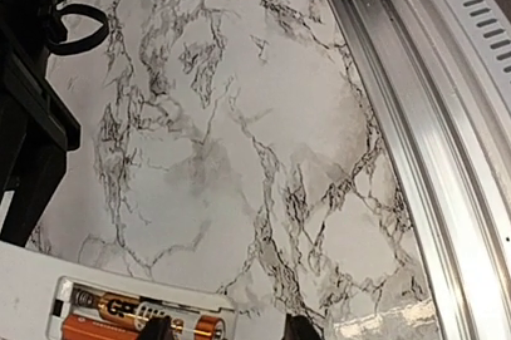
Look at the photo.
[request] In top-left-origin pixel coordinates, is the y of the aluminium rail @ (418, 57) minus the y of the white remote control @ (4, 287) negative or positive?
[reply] negative
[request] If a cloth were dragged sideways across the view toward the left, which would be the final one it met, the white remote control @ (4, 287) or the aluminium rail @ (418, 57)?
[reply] the white remote control
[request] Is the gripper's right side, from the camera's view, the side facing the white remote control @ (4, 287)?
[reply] no
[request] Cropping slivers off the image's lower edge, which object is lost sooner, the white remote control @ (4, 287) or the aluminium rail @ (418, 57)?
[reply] the white remote control
